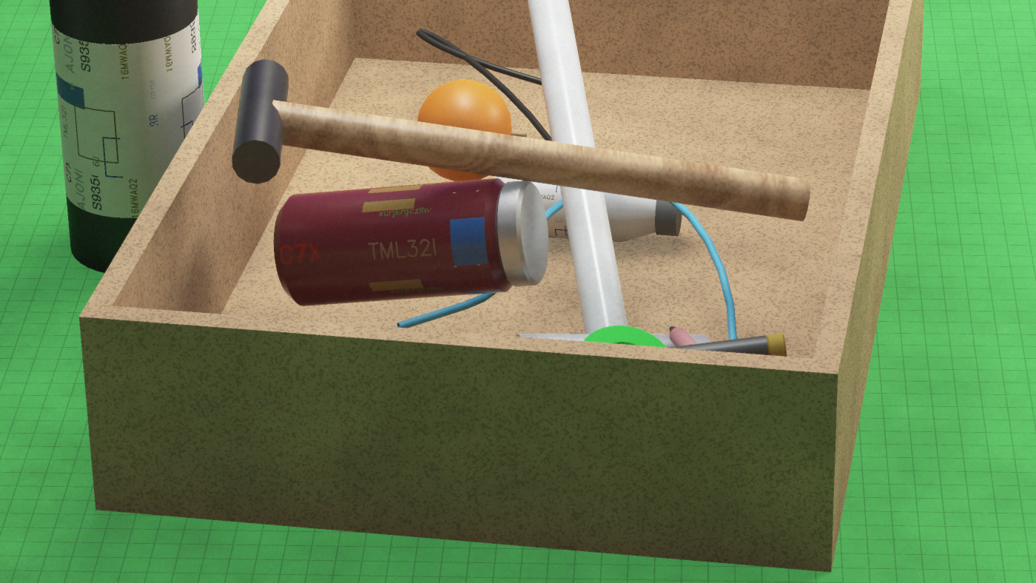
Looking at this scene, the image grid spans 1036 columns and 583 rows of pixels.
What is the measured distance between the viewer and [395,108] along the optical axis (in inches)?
91.78

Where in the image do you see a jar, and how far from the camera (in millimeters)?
(411, 241), 1983 millimeters

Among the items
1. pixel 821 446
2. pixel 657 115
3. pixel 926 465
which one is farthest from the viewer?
pixel 657 115

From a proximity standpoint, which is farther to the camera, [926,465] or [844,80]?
[844,80]

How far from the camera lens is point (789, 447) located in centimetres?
180.4

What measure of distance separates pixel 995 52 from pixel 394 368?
0.728 m

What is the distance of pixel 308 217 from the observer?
200.6 cm

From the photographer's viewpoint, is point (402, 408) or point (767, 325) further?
point (767, 325)

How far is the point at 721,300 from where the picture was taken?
2091 millimetres

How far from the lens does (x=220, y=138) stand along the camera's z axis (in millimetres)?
2055

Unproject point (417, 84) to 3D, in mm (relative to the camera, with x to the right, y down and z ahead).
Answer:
(-68, -140, 2363)

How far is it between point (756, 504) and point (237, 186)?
441 mm

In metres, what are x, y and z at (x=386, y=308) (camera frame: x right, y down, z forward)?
(-0.078, 0.010, 2.089)

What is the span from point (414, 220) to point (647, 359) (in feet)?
0.788

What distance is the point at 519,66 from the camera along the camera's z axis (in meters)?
2.384

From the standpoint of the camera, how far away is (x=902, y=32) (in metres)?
2.144

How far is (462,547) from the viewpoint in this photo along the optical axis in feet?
6.108

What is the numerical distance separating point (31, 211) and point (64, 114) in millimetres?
126
